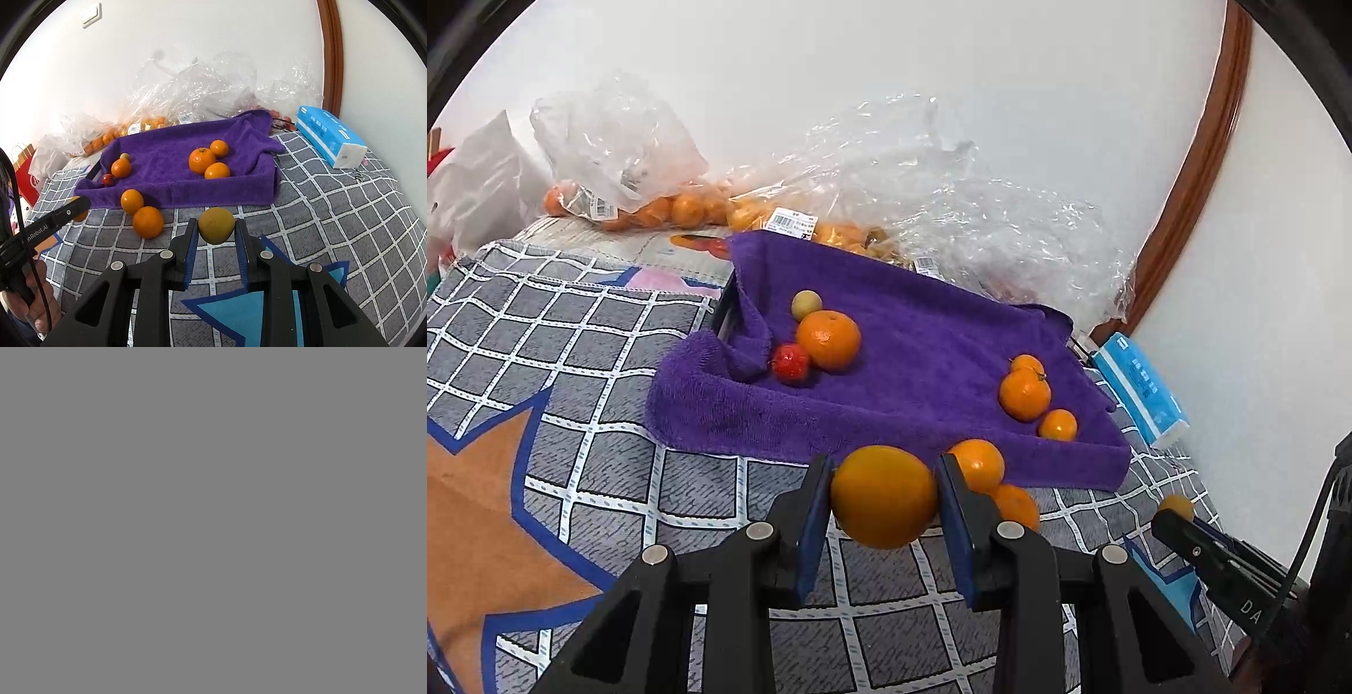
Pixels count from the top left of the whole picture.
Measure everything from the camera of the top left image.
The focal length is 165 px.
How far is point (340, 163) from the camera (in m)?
0.222
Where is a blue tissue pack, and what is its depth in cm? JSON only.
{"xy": [329, 136], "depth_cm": 22.4}
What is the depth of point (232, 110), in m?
0.369
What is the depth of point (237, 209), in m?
0.203
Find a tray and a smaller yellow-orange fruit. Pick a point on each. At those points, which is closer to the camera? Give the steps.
Tray: pixel (165, 157), depth ≈ 31.4 cm
Smaller yellow-orange fruit: pixel (217, 227), depth ≈ 10.6 cm
Compare the depths: 10.6 < 31.4
Closer: smaller yellow-orange fruit
